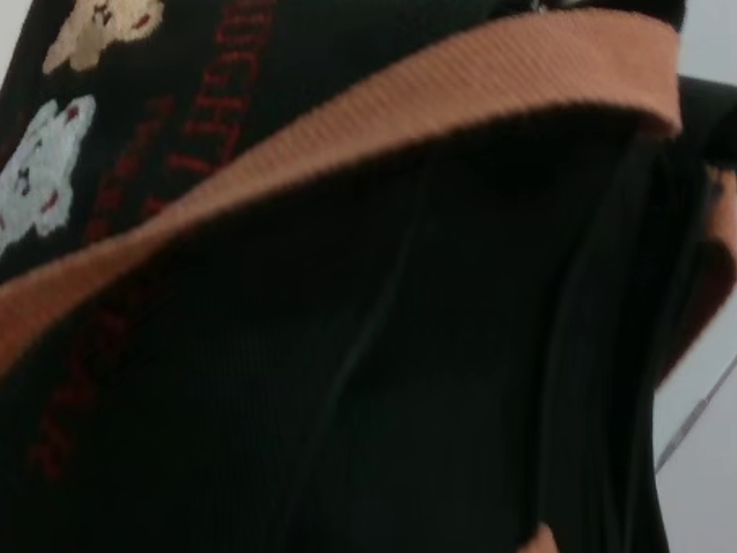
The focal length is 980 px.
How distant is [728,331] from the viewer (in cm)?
55.6

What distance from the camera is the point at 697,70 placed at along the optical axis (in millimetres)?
649

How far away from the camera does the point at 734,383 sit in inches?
21.27

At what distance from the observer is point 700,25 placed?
66.6 cm

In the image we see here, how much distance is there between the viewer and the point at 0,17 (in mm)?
634

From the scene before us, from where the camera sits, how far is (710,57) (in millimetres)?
648

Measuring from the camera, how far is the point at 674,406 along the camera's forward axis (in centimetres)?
55.6

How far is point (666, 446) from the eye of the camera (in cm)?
54.8
